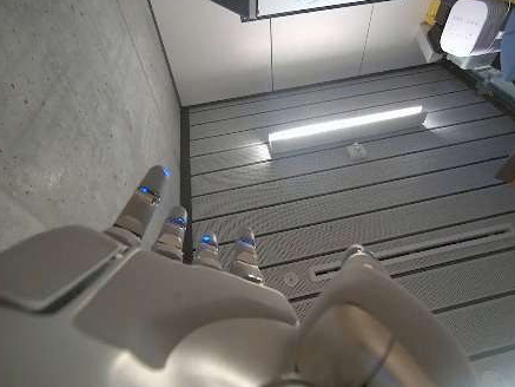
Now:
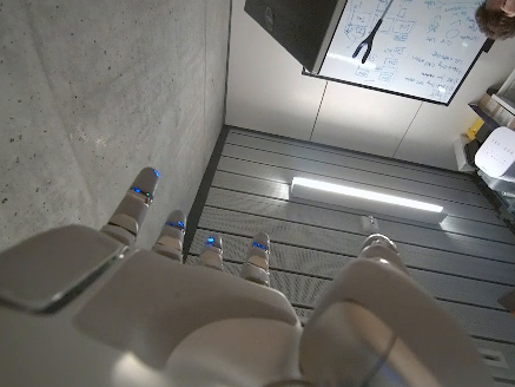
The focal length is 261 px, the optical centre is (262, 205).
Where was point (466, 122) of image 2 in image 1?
[422, 8]
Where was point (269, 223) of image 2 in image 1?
[259, 190]
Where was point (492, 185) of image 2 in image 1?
[463, 65]
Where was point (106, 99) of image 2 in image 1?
[38, 137]
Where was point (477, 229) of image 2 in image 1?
[460, 115]
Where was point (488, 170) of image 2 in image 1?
[456, 51]
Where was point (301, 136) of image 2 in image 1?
[263, 88]
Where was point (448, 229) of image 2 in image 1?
[432, 126]
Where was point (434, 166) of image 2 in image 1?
[402, 68]
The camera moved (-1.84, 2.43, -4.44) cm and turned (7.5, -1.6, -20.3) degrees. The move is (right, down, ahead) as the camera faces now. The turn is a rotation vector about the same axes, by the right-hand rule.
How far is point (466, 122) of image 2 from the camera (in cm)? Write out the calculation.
In image 1: (422, 8)
Lens distortion: small, but non-square pixels can throw off triangulation
Depth ≈ 232.5 cm
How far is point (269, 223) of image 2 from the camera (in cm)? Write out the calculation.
In image 1: (259, 190)
Lens distortion: small
Corrected for the turn = (259, 190) rotated by (-7.5, 1.6, 20.3) degrees = (266, 225)
Parallax in x = 266 - 269 = -3 px, too small to triangulate
Depth ≈ 183.0 cm
